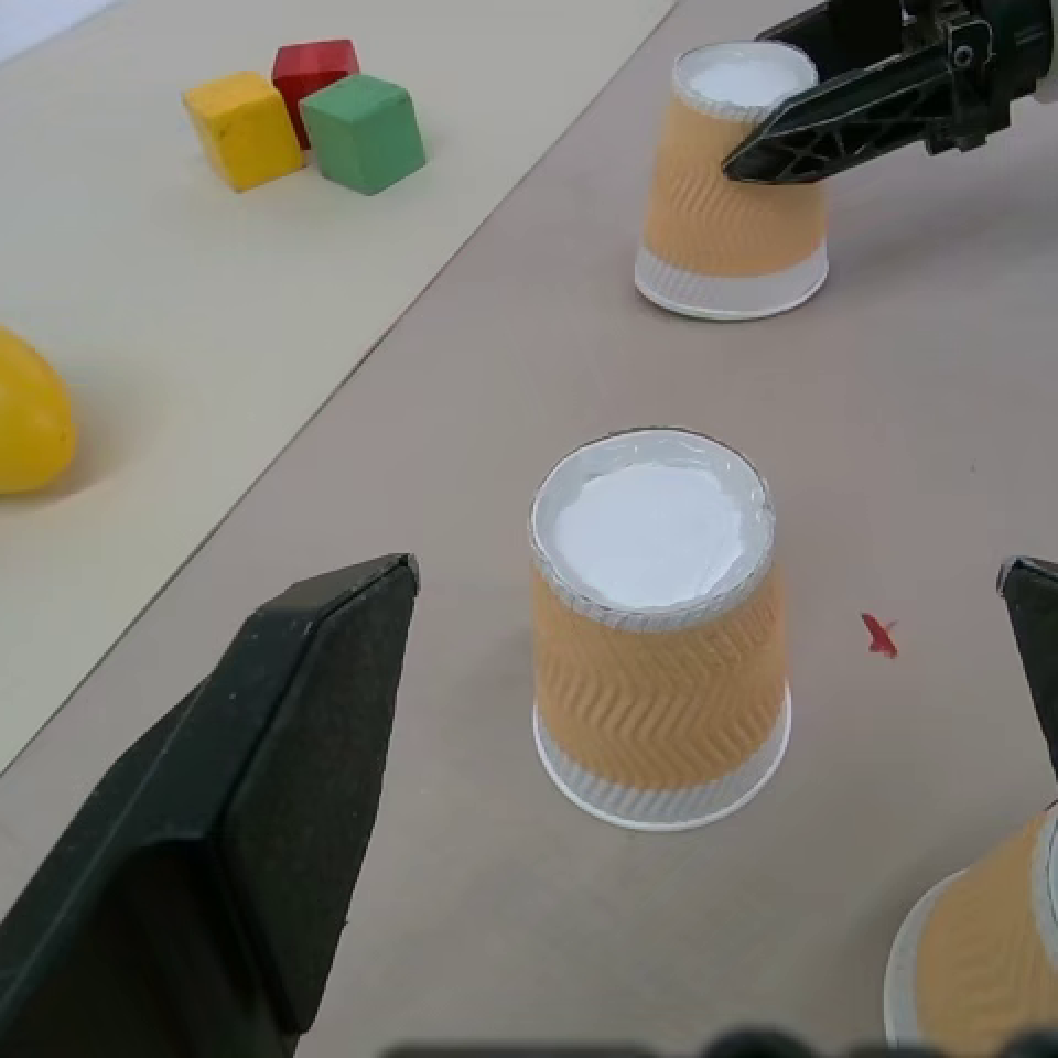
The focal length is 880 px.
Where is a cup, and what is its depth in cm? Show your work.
Pixel: (730, 252)
Opposite edges: (731, 45), (731, 318)
Span in the image = 318 - 45 = 273 px
Actual span ≈ 9.9 cm
Depth = focal length · actual span / span in the image = 880 · 9.9 / 273 = 31.9 cm
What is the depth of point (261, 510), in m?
0.306
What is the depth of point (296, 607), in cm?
7.9
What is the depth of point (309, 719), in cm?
7.1
